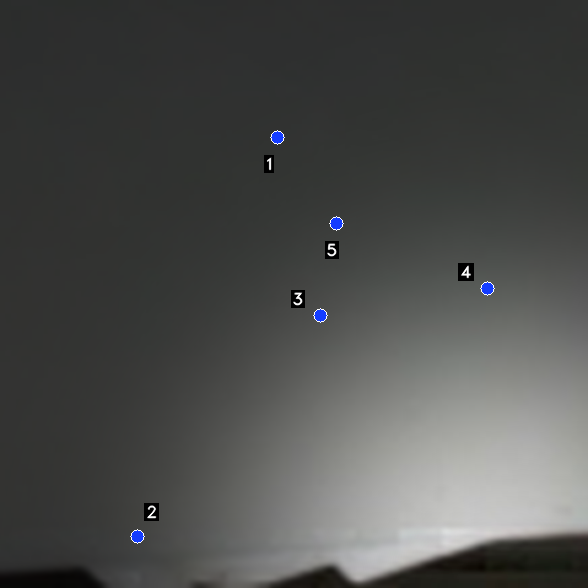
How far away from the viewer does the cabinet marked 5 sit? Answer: About 0.070 m.
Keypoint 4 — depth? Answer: About 0.071 m.
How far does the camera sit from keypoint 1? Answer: About 0.069 m.
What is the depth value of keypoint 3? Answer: About 0.071 m.
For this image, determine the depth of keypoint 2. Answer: About 0.071 m.
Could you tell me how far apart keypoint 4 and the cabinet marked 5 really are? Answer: About 0.009 m.
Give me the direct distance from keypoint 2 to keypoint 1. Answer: About 0.033 m.
